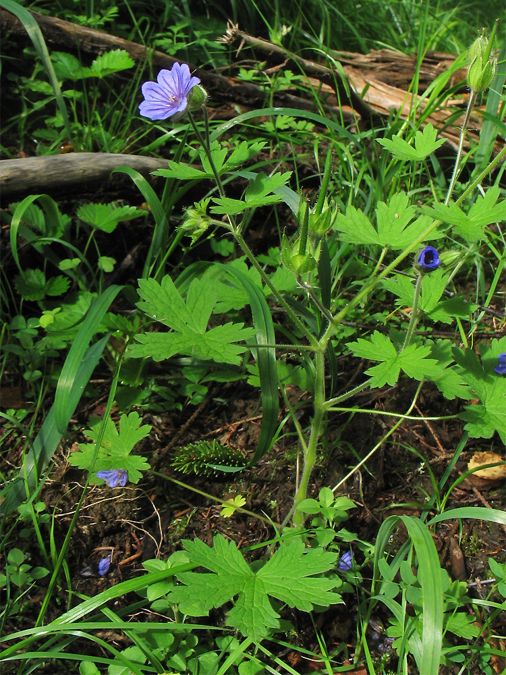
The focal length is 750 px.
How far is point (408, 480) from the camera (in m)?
0.403
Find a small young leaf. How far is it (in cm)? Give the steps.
Position in the image: (114, 447)
Edge pixels: (68, 461), (150, 430)
Span in the image = sqrt((150 - 68)**2 + (461 - 430)**2) = 88 px
Physical span ~ 4.4 cm
Distance from the camera = focal length * physical span / span in the image = 750 * 4.4 / 88 = 37.5 cm
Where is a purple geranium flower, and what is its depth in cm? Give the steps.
Position in the image: (167, 92)
Edge pixels: (144, 116), (189, 71)
Span in the image = sqrt((189 - 144)**2 + (116 - 71)**2) = 64 px
Physical span ~ 3.0 cm
Distance from the camera = focal length * physical span / span in the image = 750 * 3.0 / 64 = 35.2 cm
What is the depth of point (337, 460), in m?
0.410
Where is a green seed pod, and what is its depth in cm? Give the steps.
Position in the image: (480, 65)
Edge pixels: (480, 91), (481, 34)
Span in the image = sqrt((481 - 480)**2 + (91 - 34)**2) = 57 px
Physical span ~ 2.6 cm
Distance from the camera = focal length * physical span / span in the image = 750 * 2.6 / 57 = 34.2 cm
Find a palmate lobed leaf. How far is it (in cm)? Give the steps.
Position in the image: (253, 584)
Edge pixels: (172, 591), (332, 582)
Span in the image = sqrt((332 - 172)**2 + (591 - 582)**2) = 160 px
Physical span ~ 6.7 cm
Distance from the camera = focal length * physical span / span in the image = 750 * 6.7 / 160 = 31.4 cm
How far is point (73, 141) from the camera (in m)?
0.522
